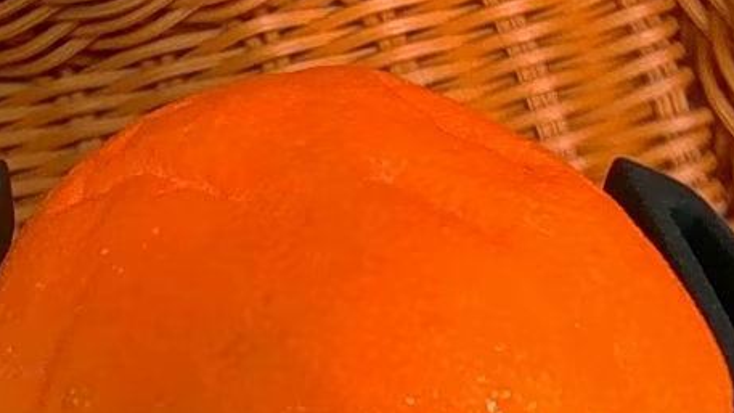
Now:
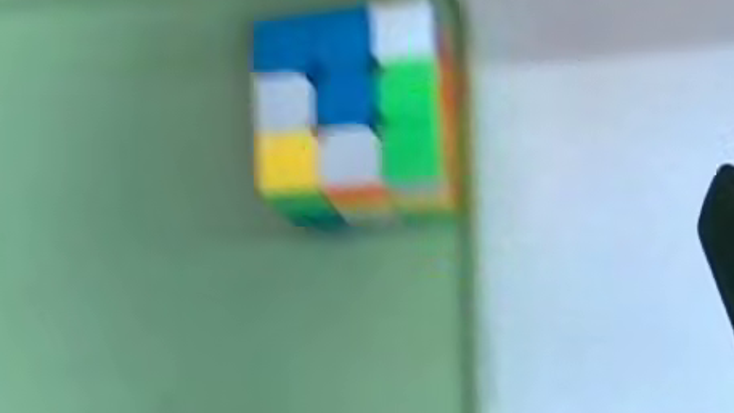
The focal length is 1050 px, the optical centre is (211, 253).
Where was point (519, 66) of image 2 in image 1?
out of view
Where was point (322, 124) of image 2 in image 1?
out of view
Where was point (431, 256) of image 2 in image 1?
out of view
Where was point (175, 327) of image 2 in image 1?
out of view
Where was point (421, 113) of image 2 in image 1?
out of view
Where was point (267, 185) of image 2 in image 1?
out of view
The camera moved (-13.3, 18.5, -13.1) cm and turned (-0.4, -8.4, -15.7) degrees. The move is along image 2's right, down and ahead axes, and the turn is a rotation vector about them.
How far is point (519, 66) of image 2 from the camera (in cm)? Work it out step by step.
Match in image 1: out of view, so can't triangulate
Depth ≈ 36.2 cm
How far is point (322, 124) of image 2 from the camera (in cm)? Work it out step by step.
Match in image 1: out of view, so can't triangulate
Depth ≈ 31.1 cm
